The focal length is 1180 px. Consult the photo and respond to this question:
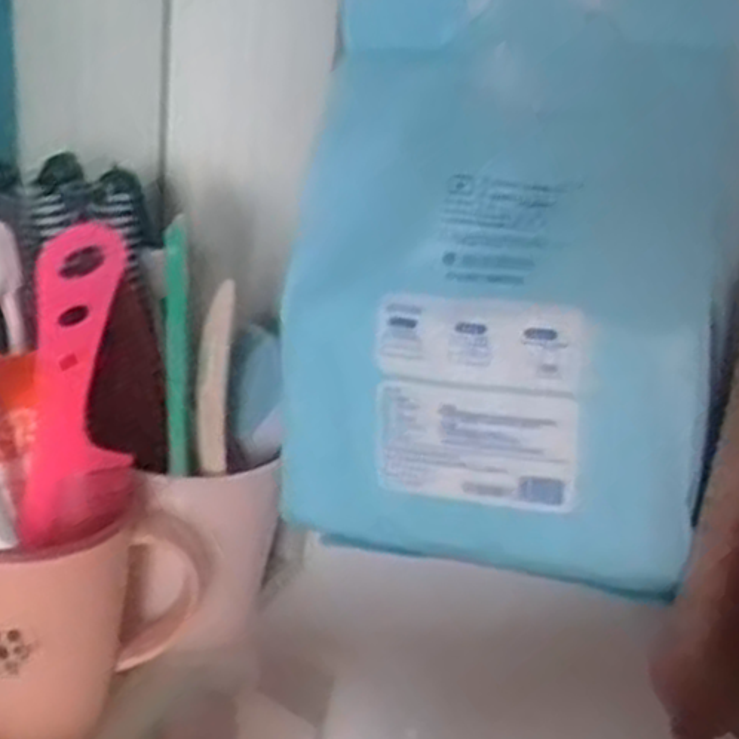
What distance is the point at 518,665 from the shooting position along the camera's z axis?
0.633m

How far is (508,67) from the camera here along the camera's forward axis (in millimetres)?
508

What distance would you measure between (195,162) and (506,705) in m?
0.339

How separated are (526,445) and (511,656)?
18.7 centimetres

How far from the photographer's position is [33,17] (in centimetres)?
61.0

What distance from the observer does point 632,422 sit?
1.560ft

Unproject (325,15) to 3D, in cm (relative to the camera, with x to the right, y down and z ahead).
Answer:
(-2.0, -16.2, 54.2)

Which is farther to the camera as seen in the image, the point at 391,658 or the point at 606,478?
the point at 391,658

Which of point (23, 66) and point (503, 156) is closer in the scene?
point (503, 156)

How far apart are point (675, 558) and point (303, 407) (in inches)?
6.86

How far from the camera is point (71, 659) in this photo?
0.482m

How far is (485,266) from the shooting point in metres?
0.492

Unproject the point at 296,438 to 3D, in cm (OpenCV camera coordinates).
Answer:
(-3.3, 3.1, 53.3)

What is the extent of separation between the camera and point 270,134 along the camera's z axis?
0.577 m

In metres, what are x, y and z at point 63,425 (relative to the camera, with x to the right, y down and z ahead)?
(-0.117, 0.021, 0.457)

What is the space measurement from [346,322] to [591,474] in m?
0.123

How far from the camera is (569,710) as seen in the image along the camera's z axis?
633 millimetres

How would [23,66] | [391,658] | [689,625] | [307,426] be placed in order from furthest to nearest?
[391,658], [23,66], [307,426], [689,625]

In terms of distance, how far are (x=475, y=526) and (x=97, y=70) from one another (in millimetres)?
301

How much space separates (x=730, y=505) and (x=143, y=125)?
0.345 m

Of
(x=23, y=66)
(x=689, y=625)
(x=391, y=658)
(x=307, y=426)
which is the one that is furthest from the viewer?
(x=391, y=658)

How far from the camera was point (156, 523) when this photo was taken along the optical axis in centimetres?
49.8

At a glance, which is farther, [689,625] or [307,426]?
[307,426]
